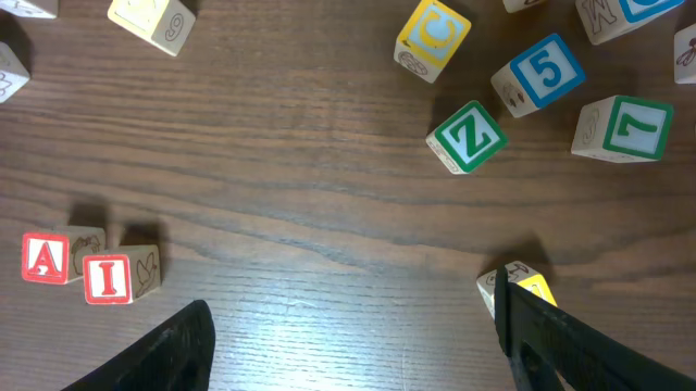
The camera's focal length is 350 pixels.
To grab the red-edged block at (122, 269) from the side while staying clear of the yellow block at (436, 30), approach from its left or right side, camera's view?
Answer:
left
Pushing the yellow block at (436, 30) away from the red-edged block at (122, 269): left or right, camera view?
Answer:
right
